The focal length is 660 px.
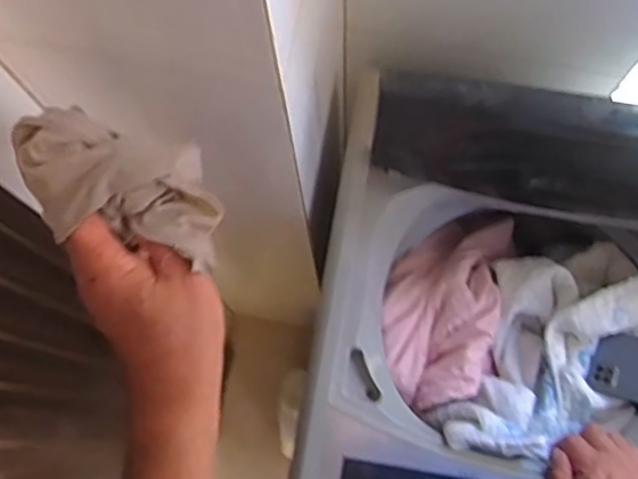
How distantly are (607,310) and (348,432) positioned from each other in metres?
0.339

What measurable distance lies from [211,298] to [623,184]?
1.675 ft

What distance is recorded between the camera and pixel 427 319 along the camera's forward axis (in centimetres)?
81.8

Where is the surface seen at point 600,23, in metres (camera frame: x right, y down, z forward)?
(0.338, -0.259, 0.780)

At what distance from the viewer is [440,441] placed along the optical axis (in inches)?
28.67

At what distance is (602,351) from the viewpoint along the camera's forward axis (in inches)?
31.23

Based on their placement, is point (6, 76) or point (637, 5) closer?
point (6, 76)

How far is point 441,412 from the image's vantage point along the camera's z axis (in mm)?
797

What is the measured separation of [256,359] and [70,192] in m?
1.271

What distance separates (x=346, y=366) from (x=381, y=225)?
172 millimetres

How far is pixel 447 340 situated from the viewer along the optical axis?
0.811 meters

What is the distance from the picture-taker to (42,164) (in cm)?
38.1

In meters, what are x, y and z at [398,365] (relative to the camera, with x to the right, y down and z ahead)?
(0.098, 0.156, 0.820)

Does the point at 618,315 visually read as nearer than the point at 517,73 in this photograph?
Yes

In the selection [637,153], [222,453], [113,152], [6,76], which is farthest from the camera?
[222,453]

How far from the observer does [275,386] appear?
5.245 ft

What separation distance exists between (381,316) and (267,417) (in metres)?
0.871

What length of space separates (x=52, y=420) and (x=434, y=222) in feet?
1.664

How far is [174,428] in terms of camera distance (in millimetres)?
384

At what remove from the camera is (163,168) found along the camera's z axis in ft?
1.273

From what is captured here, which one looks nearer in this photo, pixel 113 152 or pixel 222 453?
pixel 113 152

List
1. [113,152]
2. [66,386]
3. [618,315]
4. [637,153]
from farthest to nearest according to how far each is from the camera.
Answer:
[618,315]
[66,386]
[637,153]
[113,152]

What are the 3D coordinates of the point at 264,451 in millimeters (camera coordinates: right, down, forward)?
(-126, 493, 1555)
